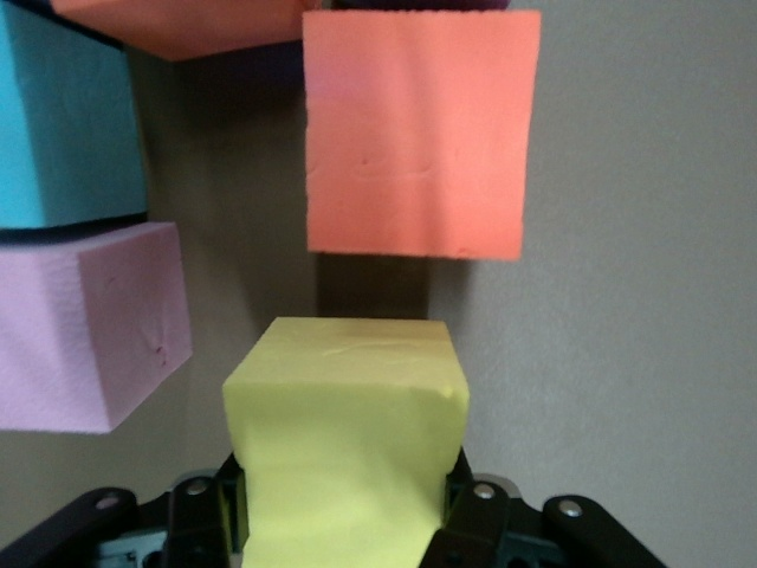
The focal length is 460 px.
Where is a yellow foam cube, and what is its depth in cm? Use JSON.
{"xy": [348, 408], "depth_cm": 11.8}
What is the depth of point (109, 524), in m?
0.099
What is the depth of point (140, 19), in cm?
13.0
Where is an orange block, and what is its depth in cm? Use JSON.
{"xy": [421, 95], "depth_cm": 11.5}
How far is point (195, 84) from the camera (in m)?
0.176
